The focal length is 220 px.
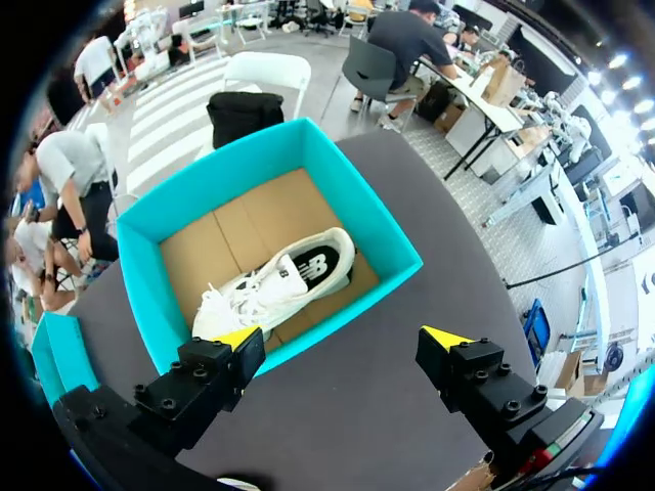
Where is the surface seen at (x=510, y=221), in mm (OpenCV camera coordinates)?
(1690, -303, 1665)

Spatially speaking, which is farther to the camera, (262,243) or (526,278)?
(526,278)

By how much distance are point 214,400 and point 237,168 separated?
354 millimetres

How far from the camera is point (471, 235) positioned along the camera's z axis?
482 millimetres

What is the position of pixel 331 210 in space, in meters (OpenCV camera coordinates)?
(-0.021, -0.081, 0.414)

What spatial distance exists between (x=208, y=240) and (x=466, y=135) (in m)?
2.18

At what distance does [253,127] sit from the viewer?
70.5 centimetres

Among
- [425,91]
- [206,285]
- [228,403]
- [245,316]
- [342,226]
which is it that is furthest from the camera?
[425,91]

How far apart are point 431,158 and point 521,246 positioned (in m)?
1.28

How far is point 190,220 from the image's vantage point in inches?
13.37

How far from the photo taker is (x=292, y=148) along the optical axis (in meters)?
0.36

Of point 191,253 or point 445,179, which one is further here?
point 445,179

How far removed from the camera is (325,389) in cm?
32.0

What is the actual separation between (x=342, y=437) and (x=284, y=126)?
21.94 inches

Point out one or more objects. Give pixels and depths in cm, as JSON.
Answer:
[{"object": "white sneaker", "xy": [275, 287], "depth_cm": 25.6}]

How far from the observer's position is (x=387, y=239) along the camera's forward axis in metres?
0.31

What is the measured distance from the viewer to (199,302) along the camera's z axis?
1.027 ft

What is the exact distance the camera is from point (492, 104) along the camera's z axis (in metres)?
0.97
